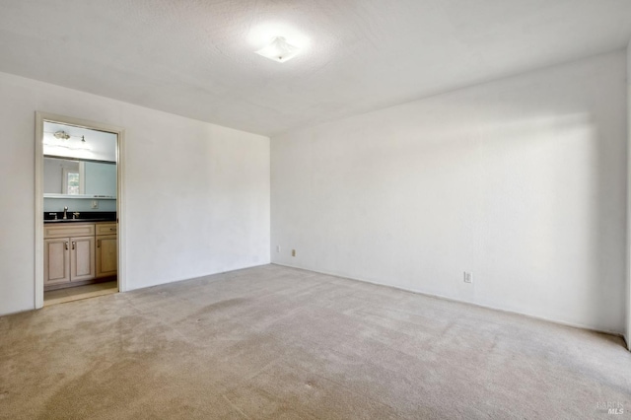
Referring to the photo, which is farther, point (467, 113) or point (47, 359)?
point (467, 113)

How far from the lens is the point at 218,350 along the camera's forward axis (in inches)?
86.5

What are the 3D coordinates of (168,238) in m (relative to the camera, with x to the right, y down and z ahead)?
(-2.18, 0.42, 4.21)

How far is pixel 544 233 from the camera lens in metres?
2.86

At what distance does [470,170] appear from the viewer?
3301mm

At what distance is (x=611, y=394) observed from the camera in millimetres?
1692

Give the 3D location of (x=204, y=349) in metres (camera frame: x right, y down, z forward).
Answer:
(-0.86, 1.09, 2.21)

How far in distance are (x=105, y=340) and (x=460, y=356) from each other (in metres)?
2.84

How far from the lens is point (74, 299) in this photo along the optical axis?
348 cm

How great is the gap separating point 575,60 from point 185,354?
4.31 m

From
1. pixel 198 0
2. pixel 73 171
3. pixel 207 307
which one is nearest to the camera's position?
pixel 198 0

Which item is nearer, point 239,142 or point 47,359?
point 47,359

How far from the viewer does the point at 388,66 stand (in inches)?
111

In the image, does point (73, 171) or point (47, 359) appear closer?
point (47, 359)

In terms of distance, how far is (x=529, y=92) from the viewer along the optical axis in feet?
9.63

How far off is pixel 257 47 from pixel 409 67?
58.9 inches

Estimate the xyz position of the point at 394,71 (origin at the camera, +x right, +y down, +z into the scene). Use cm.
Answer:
(82, -143, 293)

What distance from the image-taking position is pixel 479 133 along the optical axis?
3.24m

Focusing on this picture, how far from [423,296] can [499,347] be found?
130cm

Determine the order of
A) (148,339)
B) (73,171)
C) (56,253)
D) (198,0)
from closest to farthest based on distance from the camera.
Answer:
1. (198,0)
2. (148,339)
3. (56,253)
4. (73,171)

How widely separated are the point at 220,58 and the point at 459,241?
3.24 m

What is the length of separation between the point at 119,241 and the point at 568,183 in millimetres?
5149

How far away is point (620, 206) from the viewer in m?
2.52
